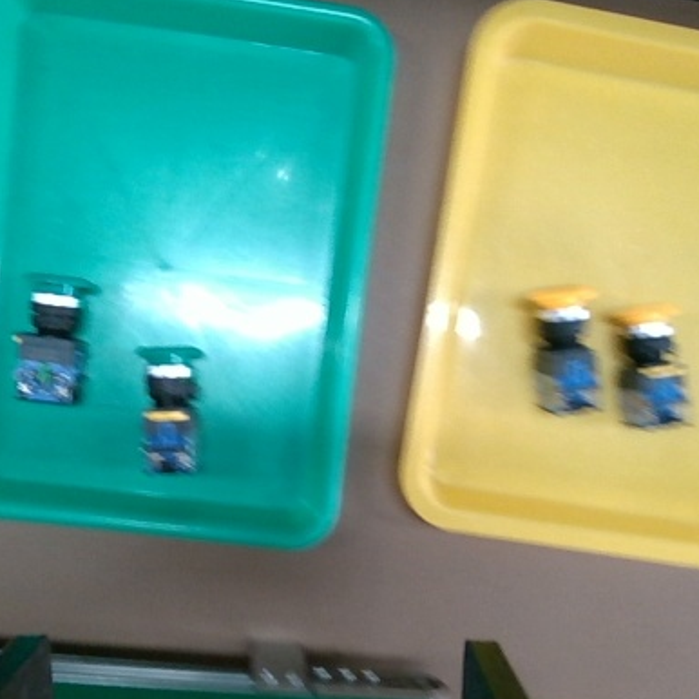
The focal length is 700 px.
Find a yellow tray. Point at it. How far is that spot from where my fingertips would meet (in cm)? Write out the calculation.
Where the fingertips would meet: pixel (264, 658), depth ≈ 16.4 cm
Yellow tray: pixel (669, 145), depth ≈ 46.2 cm
Forward = object depth − fingertip depth = 46.2 − 16.4 = 29.8 cm
Right of the fingertips ≈ 24.9 cm
Down from the fingertips ≈ -23.1 cm
Total distance = √(forward² + right² + down²) = √(29.8² + 24.9² + (-23.1)²) = 45.2 cm
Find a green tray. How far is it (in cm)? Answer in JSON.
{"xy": [162, 75], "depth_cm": 44.2}
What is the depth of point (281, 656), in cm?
44.9
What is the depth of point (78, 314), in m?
0.428
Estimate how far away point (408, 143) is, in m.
0.453
